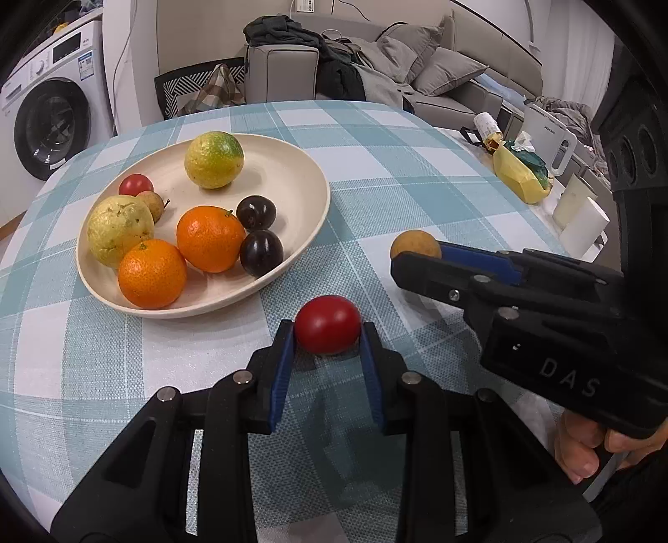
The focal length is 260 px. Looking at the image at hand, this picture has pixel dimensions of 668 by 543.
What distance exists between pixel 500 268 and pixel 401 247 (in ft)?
0.183

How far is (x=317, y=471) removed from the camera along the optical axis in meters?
0.086

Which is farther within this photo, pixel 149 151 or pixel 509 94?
pixel 509 94

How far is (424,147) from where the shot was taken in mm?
313

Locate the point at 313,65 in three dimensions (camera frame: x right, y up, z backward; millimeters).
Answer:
(-47, 684, -701)

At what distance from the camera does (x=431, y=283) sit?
0.105 meters

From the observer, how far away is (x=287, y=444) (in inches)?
3.69

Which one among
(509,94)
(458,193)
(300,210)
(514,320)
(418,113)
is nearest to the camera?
(514,320)

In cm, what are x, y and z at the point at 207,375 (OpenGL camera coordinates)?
(-5.9, -5.7, -10.9)

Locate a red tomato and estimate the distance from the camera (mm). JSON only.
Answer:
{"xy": [328, 324], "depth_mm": 108}

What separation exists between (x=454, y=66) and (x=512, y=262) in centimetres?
158.2

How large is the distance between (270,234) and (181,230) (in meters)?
0.049

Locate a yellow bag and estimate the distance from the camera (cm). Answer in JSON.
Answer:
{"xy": [517, 175], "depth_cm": 42.9}

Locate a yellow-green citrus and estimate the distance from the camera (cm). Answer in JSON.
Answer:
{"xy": [213, 154], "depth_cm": 16.3}

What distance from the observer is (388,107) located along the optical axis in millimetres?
431

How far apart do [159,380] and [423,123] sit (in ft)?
1.663

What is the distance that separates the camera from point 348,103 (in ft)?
1.337

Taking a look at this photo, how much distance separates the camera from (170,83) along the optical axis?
1.003m

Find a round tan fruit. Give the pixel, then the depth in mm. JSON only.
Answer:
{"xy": [414, 244], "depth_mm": 126}

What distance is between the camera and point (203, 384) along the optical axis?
0.106m

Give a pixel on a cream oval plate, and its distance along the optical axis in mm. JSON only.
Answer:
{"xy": [300, 175], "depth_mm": 200}

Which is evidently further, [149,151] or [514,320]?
[149,151]
